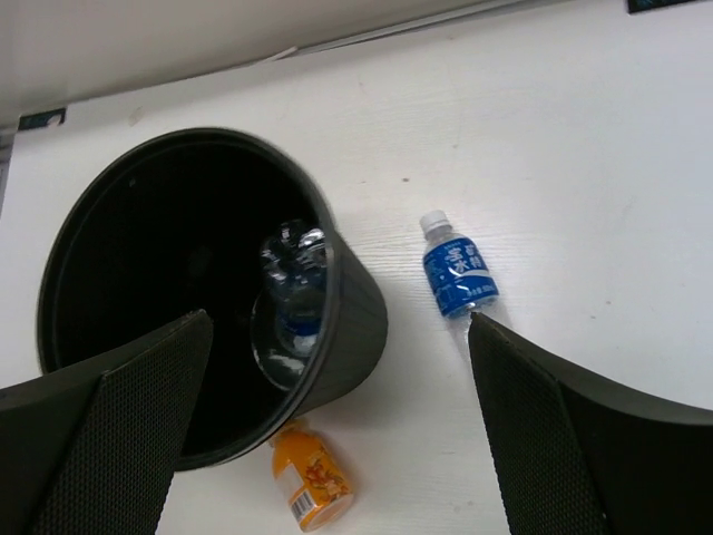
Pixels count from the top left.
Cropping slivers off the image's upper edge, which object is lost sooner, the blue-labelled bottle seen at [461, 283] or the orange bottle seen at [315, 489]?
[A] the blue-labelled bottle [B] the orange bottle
A
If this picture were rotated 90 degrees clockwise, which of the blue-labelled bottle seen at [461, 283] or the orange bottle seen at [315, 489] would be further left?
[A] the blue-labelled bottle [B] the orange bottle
B
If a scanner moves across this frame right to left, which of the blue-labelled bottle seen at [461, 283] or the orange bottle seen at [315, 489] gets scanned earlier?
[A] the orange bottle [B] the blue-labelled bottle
B
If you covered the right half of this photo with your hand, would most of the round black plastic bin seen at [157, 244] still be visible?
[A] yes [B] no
A
